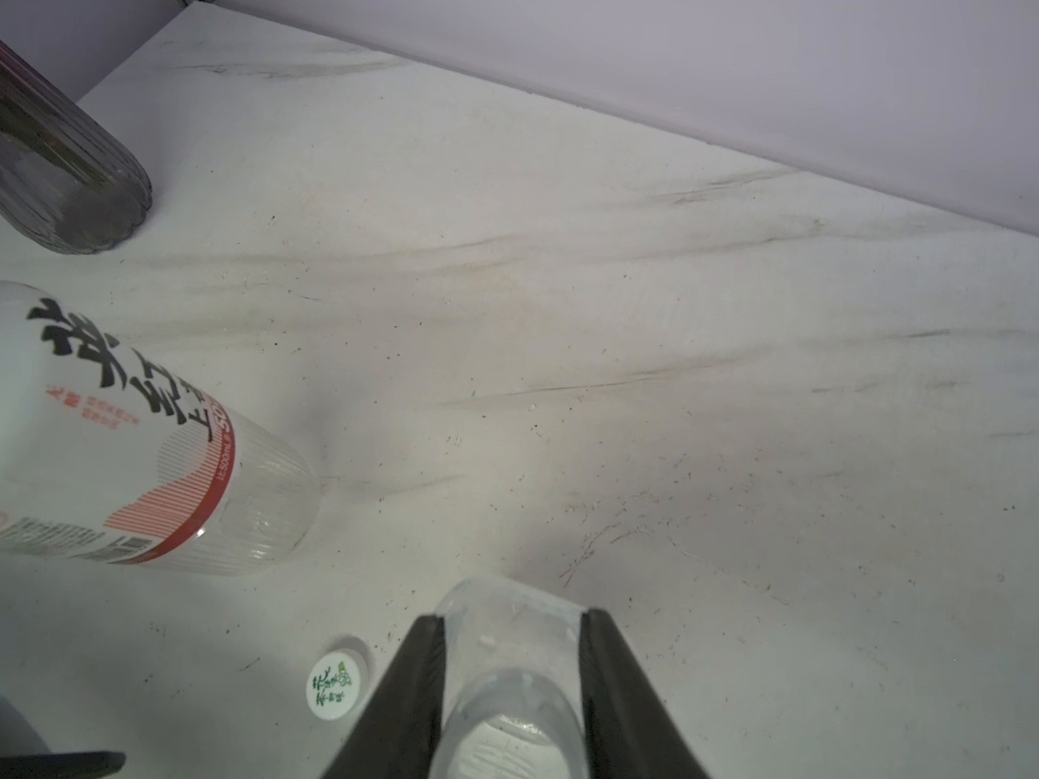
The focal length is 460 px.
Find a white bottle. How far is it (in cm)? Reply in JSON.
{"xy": [43, 445], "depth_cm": 12.8}
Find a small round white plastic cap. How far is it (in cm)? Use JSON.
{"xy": [333, 688], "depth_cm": 24.1}
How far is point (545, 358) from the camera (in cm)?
32.4
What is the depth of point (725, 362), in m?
0.315
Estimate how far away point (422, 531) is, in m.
0.282
